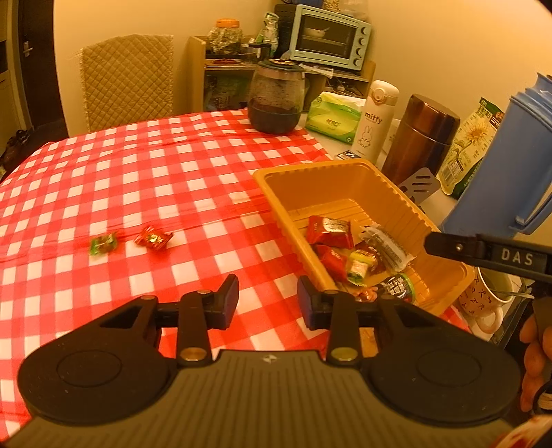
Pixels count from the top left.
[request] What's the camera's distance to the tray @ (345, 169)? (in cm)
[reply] 40 cm
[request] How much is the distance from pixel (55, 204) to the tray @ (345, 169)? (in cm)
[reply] 49 cm
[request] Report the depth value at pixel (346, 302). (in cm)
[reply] 9 cm
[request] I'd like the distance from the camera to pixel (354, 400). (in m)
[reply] 0.04 m
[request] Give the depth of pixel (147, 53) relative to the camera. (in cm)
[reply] 85 cm
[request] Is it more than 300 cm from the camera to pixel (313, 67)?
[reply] no
